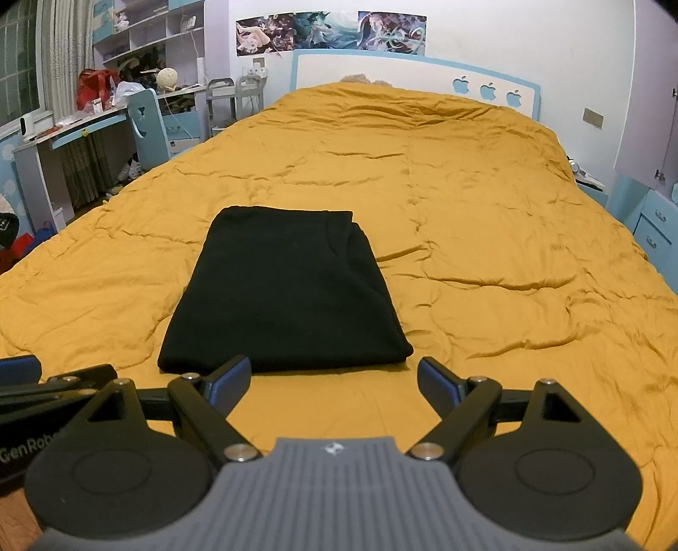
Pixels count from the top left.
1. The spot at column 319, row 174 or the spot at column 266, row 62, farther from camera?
The spot at column 266, row 62
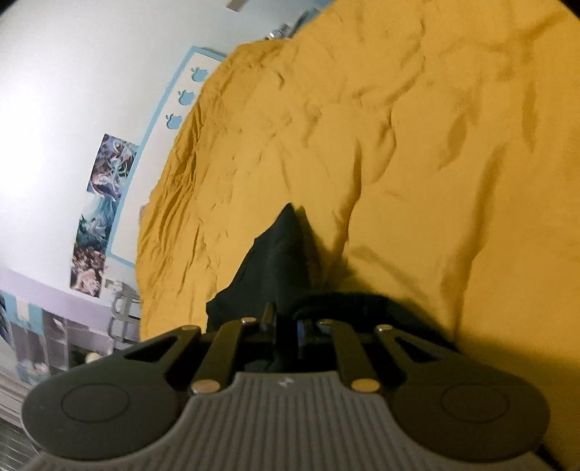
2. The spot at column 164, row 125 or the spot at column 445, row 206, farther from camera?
The spot at column 164, row 125
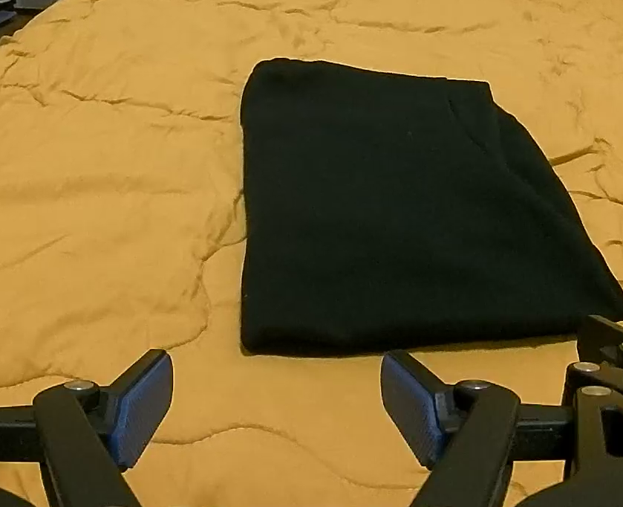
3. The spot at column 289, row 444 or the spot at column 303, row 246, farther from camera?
The spot at column 303, row 246
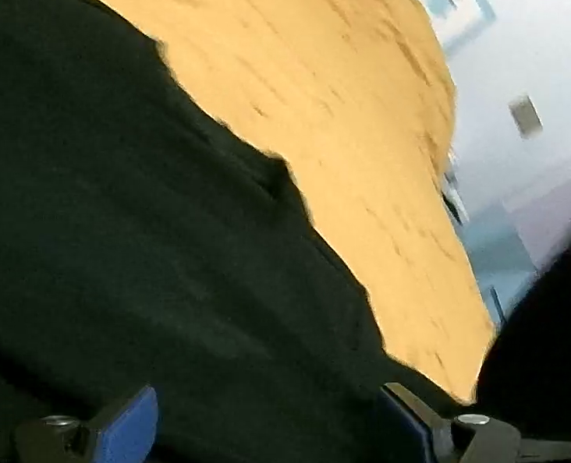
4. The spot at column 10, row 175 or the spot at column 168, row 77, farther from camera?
The spot at column 168, row 77
